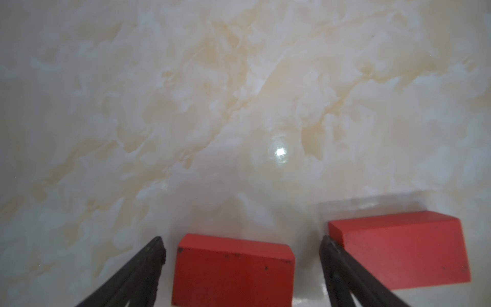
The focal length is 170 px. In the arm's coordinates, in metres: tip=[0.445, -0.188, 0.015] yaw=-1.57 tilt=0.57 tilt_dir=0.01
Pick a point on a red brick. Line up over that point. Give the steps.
Red brick: pixel (234, 273)
Spot straight below the gripper: (243, 246)
Gap right in the image ~ -0.004 m
Gap up in the image ~ -0.008 m
Image right, in the arm's axes = (cos(yaw), sin(yaw)) = (cos(-1.57), sin(-1.57)) = (0.001, -1.000)
Image up, in the arm's axes = (-sin(yaw), cos(yaw)) = (1.000, 0.001)
Move = gap right * image right + gap up * image up = -0.004 * (0.001, -1.000) + (-0.008) * (1.000, 0.001) = (-0.008, 0.004) m
Target = tip + move = (0.445, -0.188) + (-0.008, 0.004) = (0.437, -0.184) m
Distance to move = sqrt((-0.008)**2 + 0.004**2) = 0.009 m
Lined up before moving (within 0.02 m)? 0.009 < 0.02, so yes
